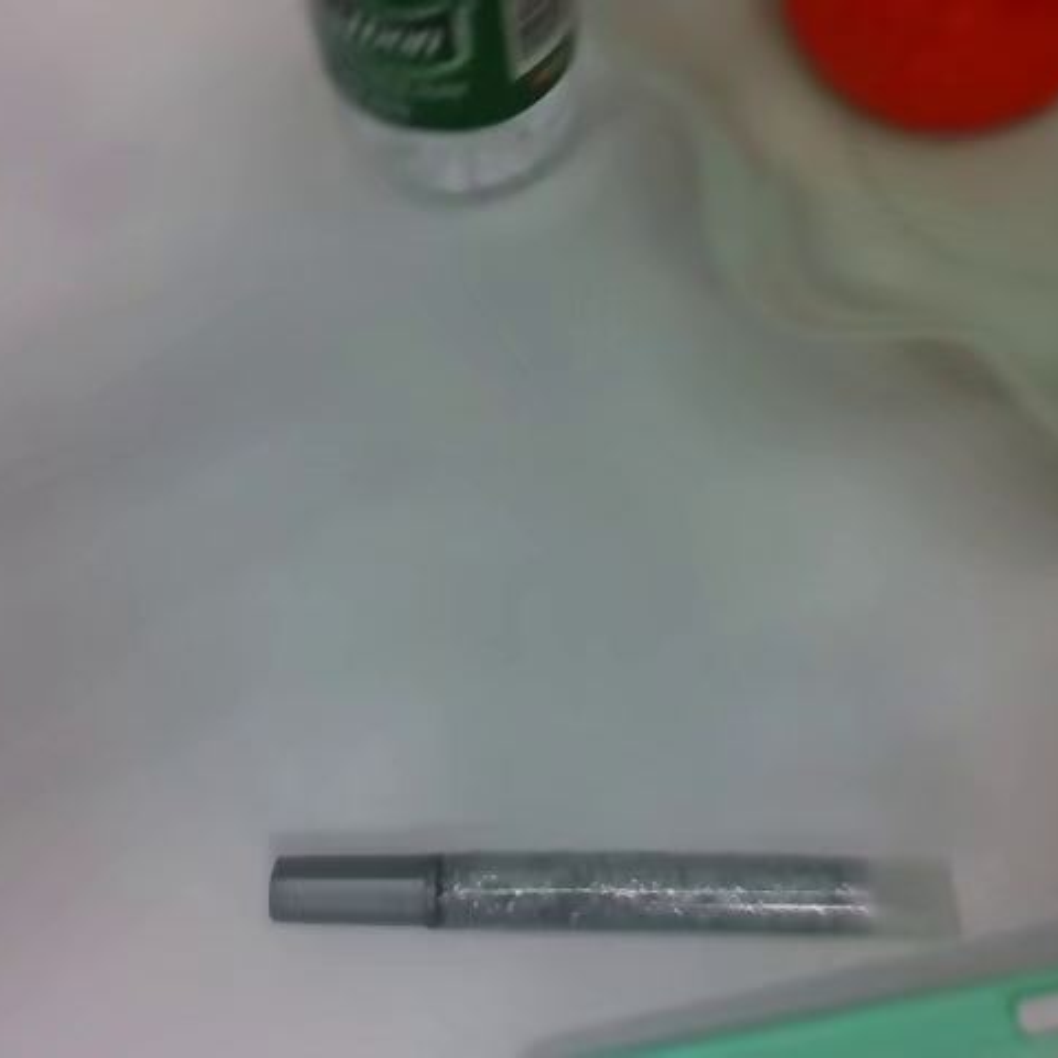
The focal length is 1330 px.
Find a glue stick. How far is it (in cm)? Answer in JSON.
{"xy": [609, 887], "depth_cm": 25.5}
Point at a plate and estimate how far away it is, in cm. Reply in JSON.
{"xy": [990, 287], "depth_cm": 30.9}
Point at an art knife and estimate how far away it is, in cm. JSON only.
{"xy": [902, 1012], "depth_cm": 24.9}
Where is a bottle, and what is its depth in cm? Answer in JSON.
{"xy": [446, 76], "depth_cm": 27.9}
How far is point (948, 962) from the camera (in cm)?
25.8
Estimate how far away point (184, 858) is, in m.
0.27
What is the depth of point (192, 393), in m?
0.31
